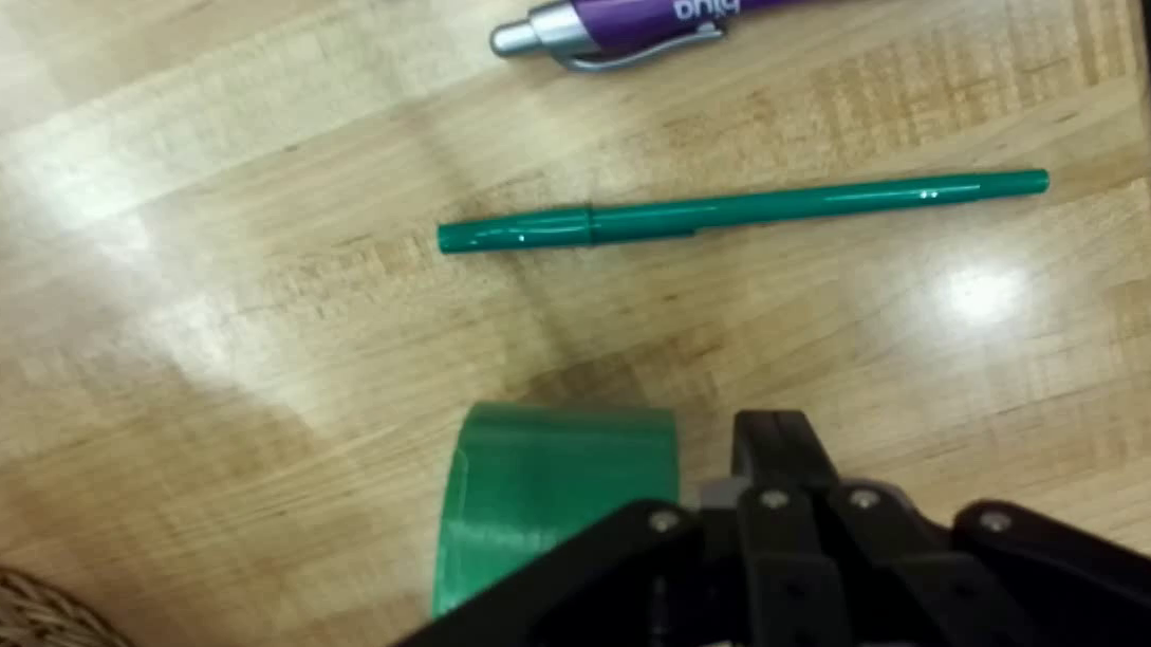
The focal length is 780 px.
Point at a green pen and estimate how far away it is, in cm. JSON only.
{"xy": [742, 210], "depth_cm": 19.7}
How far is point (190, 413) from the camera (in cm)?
22.4
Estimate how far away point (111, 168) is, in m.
0.201
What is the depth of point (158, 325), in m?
0.215
